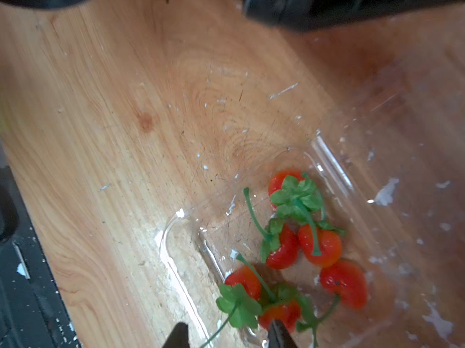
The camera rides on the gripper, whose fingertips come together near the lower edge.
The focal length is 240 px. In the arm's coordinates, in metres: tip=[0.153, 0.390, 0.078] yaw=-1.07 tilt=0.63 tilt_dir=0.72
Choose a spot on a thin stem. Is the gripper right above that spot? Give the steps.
Thin stem: at (240, 258)
Spot straight below the gripper: (244, 307)
Offset right in the image: about -0.005 m
Offset up in the image: about 0.024 m
Image right, in the arm's axes = (cos(yaw), sin(yaw)) = (cos(-1.07), sin(-1.07)) = (0.480, -0.877)
Image up, in the arm's axes = (-sin(yaw), cos(yaw)) = (0.877, 0.480)
Move = offset right * image right + offset up * image up = -0.005 * (0.480, -0.877) + 0.024 * (0.877, 0.480) = (0.019, 0.016) m
Goal = tip + move = (0.153, 0.390) + (0.019, 0.016) = (0.172, 0.406) m
Distance to move = sqrt(0.019^2 + 0.016^2) = 0.025 m
Lined up (within 0.02 m)? 0.025 >= 0.02, so no
